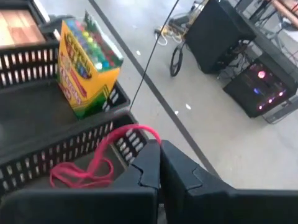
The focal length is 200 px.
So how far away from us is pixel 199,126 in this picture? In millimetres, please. 1810
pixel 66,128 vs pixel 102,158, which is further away pixel 102,158
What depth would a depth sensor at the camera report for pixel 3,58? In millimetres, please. 207
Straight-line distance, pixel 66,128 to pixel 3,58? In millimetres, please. 108
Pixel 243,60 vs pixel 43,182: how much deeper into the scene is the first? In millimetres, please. 2091
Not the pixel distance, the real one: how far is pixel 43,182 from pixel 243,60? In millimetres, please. 2483
